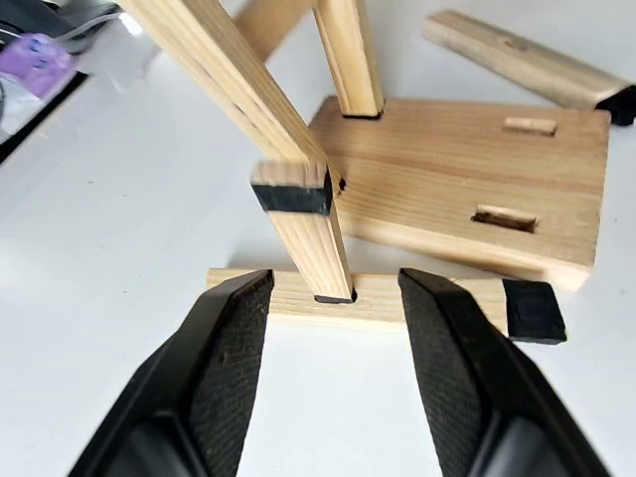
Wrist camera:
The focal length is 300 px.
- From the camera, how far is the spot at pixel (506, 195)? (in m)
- 0.20 m
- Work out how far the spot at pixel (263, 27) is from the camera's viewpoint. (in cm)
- 17 cm
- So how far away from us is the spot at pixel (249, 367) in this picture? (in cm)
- 8 cm
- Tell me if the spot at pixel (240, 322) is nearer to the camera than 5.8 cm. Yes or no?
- no
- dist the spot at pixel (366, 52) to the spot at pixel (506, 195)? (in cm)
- 15 cm
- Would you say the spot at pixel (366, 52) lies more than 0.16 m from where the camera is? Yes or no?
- yes
